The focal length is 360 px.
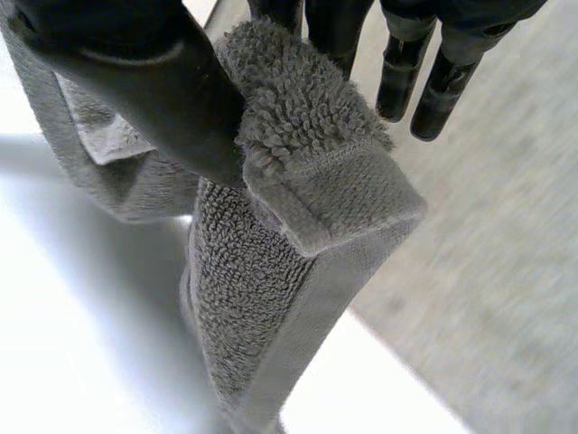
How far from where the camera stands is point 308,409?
43.3 cm

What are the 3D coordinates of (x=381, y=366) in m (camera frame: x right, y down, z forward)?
(0.155, 0.248, 0.575)

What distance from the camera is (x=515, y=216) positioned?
1.741ft

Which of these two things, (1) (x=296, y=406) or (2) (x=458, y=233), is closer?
(1) (x=296, y=406)

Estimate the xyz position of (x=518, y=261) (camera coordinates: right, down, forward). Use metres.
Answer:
(0.347, 0.071, 0.525)

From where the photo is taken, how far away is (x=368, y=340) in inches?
24.32

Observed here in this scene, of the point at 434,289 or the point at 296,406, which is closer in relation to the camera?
the point at 296,406

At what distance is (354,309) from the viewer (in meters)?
0.665

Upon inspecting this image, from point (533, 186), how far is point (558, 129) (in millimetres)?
86

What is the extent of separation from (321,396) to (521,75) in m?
0.548

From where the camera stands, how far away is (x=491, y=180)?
550 mm

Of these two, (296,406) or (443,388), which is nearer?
(296,406)

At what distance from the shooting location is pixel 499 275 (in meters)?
0.539

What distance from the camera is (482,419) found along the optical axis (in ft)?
1.782

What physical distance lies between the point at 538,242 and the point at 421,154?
0.221 metres

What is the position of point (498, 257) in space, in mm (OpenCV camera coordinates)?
(324, 66, 540)

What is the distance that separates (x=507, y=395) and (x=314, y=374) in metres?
0.299

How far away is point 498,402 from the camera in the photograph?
1.746ft

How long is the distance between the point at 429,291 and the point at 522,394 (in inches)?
7.42

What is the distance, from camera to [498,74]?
0.551 metres

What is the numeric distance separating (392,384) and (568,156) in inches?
16.57
